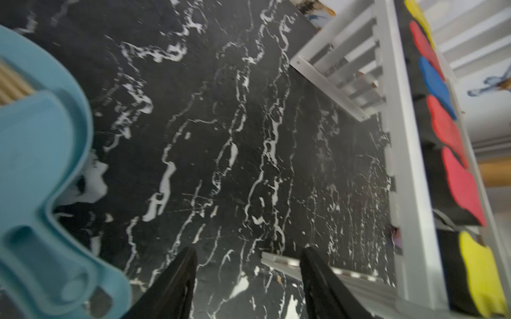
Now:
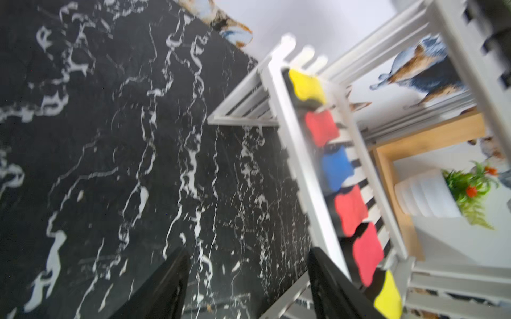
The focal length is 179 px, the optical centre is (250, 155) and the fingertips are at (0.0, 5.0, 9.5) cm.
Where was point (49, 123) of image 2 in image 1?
[171, 67]
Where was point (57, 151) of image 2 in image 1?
[175, 92]
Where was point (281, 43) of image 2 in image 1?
out of view
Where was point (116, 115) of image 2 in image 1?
[218, 72]
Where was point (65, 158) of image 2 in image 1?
[179, 99]
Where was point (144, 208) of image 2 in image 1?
[233, 162]
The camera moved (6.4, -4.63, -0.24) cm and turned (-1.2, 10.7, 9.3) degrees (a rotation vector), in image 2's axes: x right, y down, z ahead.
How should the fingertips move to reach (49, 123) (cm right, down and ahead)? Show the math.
In image 1: (171, 67)
Lens distortion: small
With the camera's turn undone = (171, 67) rotated by (1.2, -10.7, -9.3) degrees = (110, 70)
Shift in x = 110 - 49 = 61 px
Pixels from centre = 110 - 250 = -140 px
Depth = (focal length * move right - pixels from centre * move ahead) / shift = (179 * 6.4 - (-140) * (-0.24)) / 61 = (1145.6 - 33.6) / 61 = 1112 / 61 = 18.2 cm
Right of the camera = (x - centre x) * depth / focal length = (49 - 250) * 18.2 / 179 = -20.4 cm
Down from the camera = (y - centre y) * depth / focal length = (123 - 155) * 18.2 / 179 = -3.3 cm
Offset = (right, down, depth) - fingertips = (-20.4, -3.3, 18.2) - (0.0, 5.0, 9.5) = (-20.4, -8.3, 8.7) cm
Between the fingers? no
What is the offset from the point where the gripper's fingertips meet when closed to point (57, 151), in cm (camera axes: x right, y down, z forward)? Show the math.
In image 1: (175, 92)
Lens distortion: small
With the camera's turn undone = (175, 92) rotated by (1.2, -10.7, -9.3) degrees = (120, 98)
Shift in x = 120 - 57 = 63 px
Pixels from centre = 120 - 250 = -130 px
Depth = (focal length * move right - pixels from centre * move ahead) / shift = (179 * 6.4 - (-130) * (-0.24)) / 63 = (1145.6 - 31.2) / 63 = 1114.4 / 63 = 17.7 cm
Right of the camera = (x - centre x) * depth / focal length = (57 - 250) * 17.7 / 179 = -19.1 cm
Down from the camera = (y - centre y) * depth / focal length = (151 - 155) * 17.7 / 179 = -0.4 cm
Offset = (right, down, depth) - fingertips = (-19.1, -0.4, 17.7) - (0.0, 5.0, 9.5) = (-19.1, -5.4, 8.2) cm
Between the fingers? no
